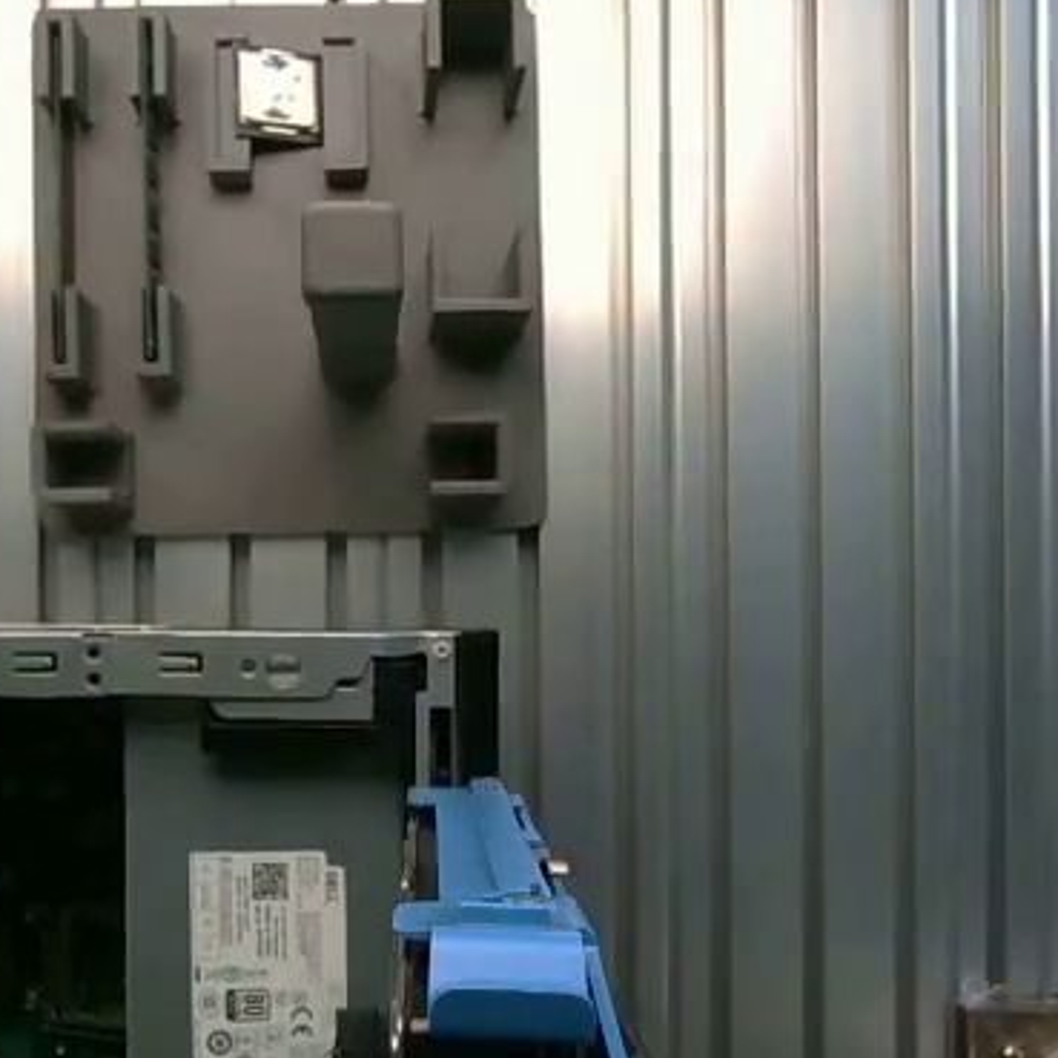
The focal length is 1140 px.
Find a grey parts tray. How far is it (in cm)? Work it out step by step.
Location: (285, 411)
Edges: (280, 7), (291, 532)
Size in the image = sqrt((291 - 280)**2 + (532 - 7)**2) = 525 px
Actual size ~ 21.7 cm
Depth = focal length * actual size / size in the image = 1140 * 21.7 / 525 = 47.1 cm
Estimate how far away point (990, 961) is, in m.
0.476
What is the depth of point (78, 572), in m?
0.467
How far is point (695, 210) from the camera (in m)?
0.476
